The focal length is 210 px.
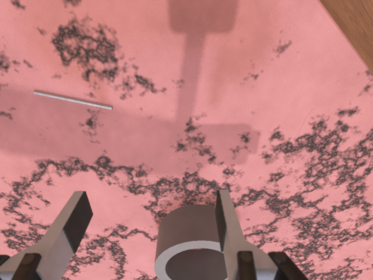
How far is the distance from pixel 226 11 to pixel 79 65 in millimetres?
124

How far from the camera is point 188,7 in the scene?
0.156 m

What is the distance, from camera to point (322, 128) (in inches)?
8.19

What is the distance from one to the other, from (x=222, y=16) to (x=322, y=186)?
8.30 inches

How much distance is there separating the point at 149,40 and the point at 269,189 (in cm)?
19.9

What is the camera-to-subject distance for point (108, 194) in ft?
0.807

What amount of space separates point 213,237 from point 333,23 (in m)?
0.214

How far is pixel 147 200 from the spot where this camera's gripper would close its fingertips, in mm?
121

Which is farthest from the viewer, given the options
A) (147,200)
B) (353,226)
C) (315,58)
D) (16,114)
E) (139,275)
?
(139,275)

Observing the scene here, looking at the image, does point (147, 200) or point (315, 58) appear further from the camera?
point (147, 200)

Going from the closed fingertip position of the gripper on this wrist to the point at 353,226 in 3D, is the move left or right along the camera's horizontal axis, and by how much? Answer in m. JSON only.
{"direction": "right", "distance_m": 0.241}

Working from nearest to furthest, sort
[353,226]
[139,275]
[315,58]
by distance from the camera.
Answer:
[315,58] < [353,226] < [139,275]

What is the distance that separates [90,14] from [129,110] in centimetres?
7.8

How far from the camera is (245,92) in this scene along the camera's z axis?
0.619 feet

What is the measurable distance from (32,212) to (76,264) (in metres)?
0.111

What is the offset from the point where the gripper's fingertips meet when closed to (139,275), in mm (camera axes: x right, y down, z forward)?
(-52, 171, 194)

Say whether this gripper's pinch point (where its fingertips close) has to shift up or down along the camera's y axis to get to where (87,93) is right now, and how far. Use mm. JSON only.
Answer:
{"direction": "up", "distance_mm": 80}

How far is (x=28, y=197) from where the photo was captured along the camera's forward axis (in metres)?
0.247

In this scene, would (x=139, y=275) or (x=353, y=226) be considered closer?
(x=353, y=226)

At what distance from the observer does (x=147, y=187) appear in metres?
0.242

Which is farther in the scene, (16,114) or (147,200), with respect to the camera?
(147,200)

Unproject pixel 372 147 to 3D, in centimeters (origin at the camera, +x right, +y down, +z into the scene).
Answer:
(19.0, 0.7, 21.9)

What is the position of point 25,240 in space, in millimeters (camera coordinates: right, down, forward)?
(-215, 135, 286)

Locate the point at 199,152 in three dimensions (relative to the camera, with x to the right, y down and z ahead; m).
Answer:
(0.013, 0.013, 0.219)

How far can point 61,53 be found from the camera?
0.170 metres

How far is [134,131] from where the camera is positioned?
20.6cm

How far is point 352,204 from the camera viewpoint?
0.260m
